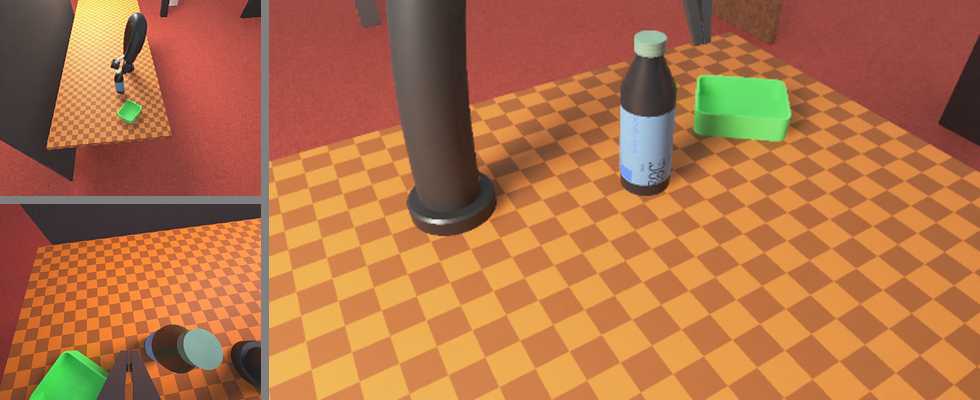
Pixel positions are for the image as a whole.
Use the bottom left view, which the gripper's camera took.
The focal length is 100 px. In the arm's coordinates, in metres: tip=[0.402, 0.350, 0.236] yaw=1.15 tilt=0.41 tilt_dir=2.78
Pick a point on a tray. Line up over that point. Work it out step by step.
Tray: at (71, 379)
Where the gripper would land: (130, 348)
Error right in the picture ~ -0.126 m
Error up in the picture ~ -0.059 m
Picture right, in the arm's axes = (cos(yaw), sin(yaw)) = (cos(1.15), sin(1.15)) = (0.408, 0.913)
Picture up, in the arm's axes = (-sin(yaw), cos(yaw)) = (-0.913, 0.408)
Move = error right * picture right + error up * picture up = -0.126 * (0.408, 0.913) + (-0.059) * (-0.913, 0.408) = (0.002, -0.139) m
Target = tip + move = (0.402, 0.350) + (0.002, -0.139) = (0.404, 0.211) m
Distance to move = sqrt(0.002**2 + (-0.139)**2) = 0.139 m
Lined up before moving (within 0.02 m)? 0.139 >= 0.02, so no
